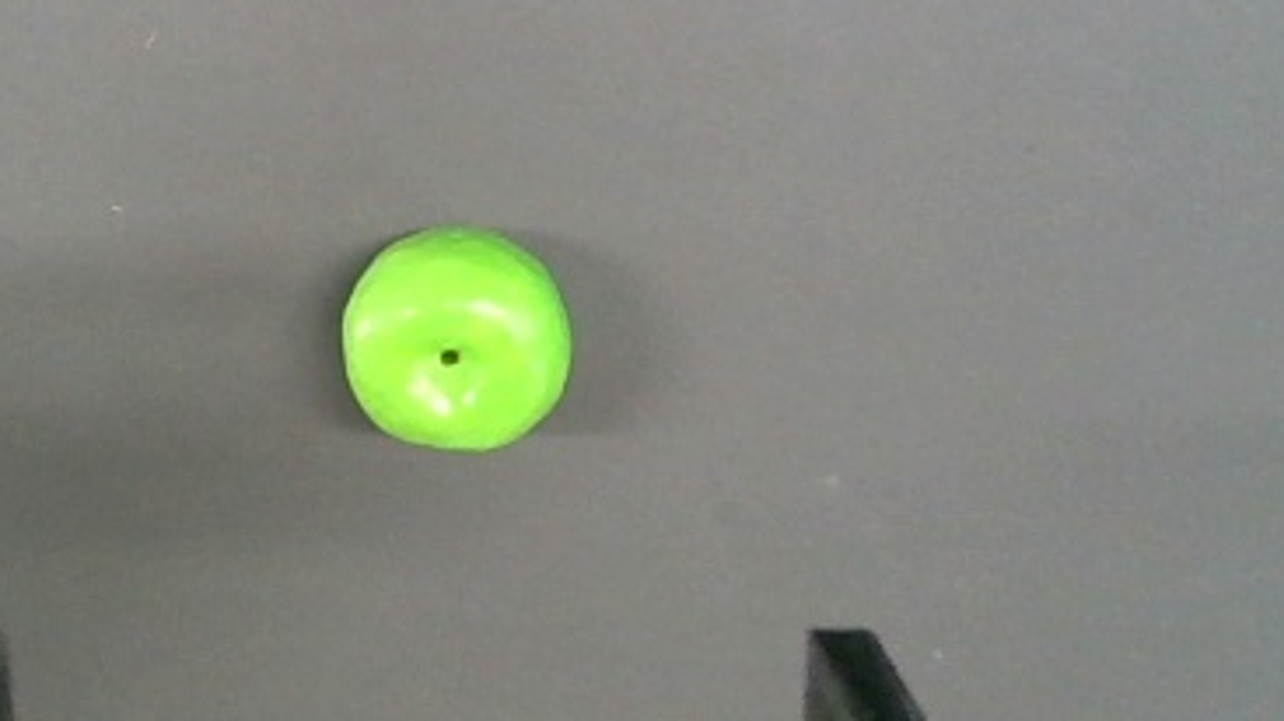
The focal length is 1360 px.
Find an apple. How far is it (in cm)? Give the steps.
Location: (456, 327)
Edge pixels: (344, 339), (568, 339)
Size in the image = 568 - 344 = 224 px
Physical size: about 7.5 cm
Distance = focal length * physical size / size in the image = 1360 * 7.5 / 224 = 45.5 cm
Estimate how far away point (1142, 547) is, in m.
0.532
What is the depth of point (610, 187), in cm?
50.6
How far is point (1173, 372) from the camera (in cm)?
51.8
